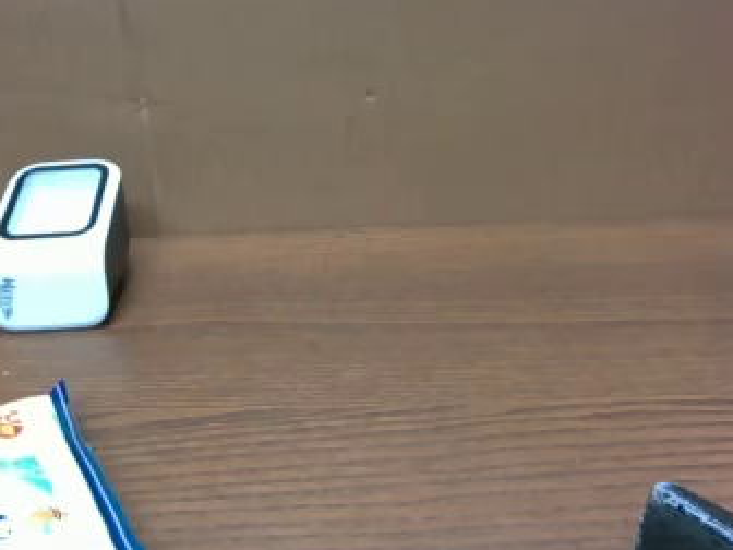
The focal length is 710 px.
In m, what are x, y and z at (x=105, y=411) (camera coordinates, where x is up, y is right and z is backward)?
(-0.081, -0.154, -0.406)

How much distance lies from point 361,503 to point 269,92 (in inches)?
14.50

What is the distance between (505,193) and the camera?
640mm

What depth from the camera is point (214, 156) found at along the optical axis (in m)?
0.613

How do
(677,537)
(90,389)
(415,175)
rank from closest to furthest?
(677,537) → (90,389) → (415,175)

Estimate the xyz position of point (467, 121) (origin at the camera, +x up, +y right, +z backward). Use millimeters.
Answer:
(130, 84, -607)

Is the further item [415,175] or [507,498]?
[415,175]

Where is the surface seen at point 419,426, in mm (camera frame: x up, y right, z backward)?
(-83, 28, -395)

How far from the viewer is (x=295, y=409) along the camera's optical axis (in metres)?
0.408

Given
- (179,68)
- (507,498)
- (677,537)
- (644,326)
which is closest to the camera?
(677,537)

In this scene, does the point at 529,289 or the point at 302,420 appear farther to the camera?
the point at 529,289

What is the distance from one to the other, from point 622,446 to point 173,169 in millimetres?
425

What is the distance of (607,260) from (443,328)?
16.9 centimetres

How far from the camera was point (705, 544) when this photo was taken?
0.085 metres

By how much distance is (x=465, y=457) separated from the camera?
1.225ft

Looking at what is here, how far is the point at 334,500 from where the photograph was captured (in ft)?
1.133

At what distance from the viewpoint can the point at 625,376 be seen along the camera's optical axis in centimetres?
43.7

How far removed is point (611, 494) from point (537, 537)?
4.8cm

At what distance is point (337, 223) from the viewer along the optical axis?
64.7cm

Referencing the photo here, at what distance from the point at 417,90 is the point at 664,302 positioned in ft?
0.820

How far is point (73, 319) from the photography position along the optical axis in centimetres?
48.5

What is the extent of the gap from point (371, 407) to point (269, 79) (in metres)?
0.307
